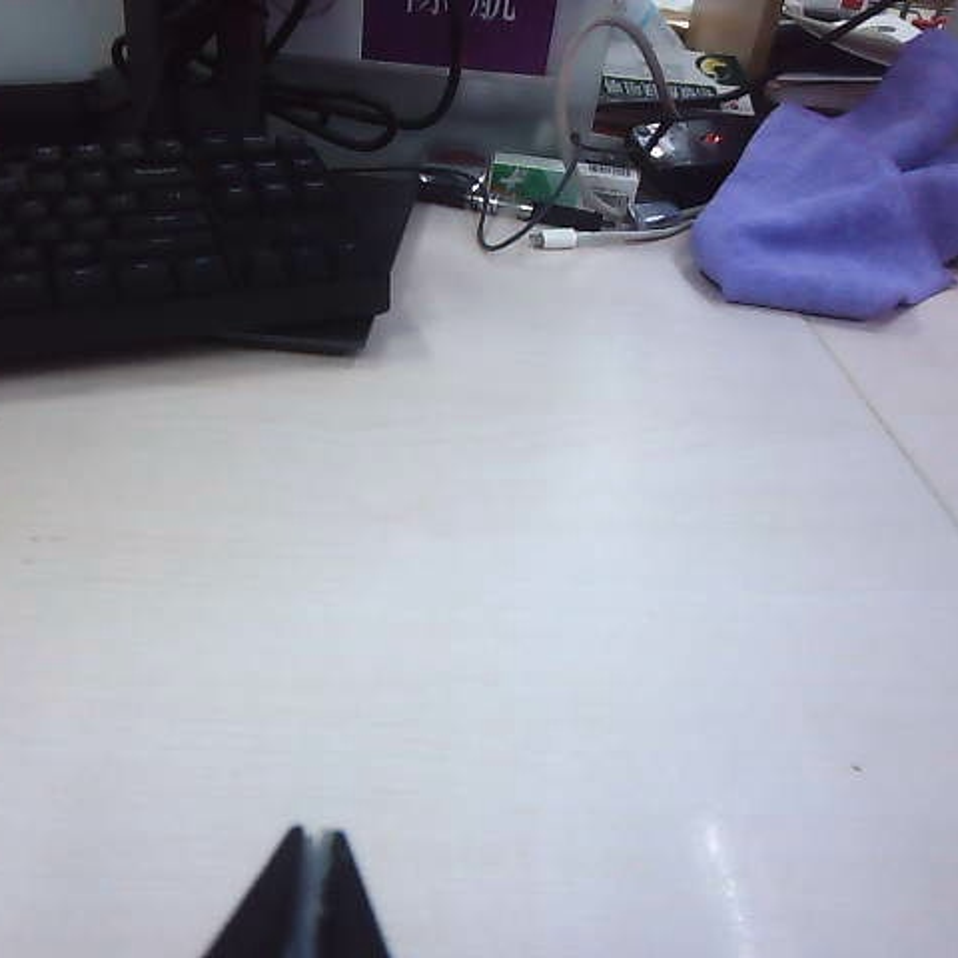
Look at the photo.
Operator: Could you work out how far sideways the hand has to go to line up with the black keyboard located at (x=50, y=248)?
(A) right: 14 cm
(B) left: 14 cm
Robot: (B)
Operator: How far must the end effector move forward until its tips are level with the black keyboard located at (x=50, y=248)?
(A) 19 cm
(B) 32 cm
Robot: (B)
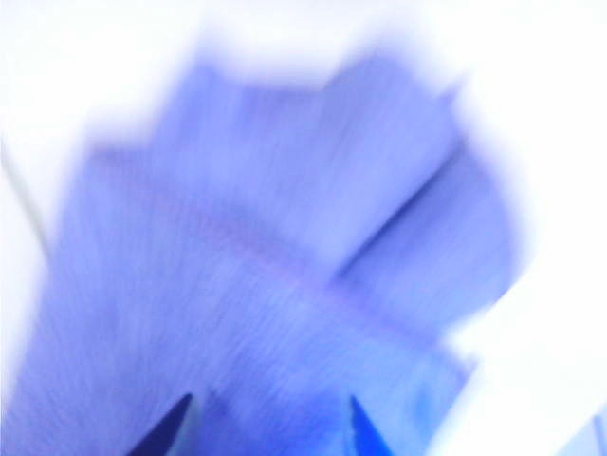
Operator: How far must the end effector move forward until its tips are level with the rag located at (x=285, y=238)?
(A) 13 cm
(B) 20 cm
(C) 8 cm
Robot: (C)
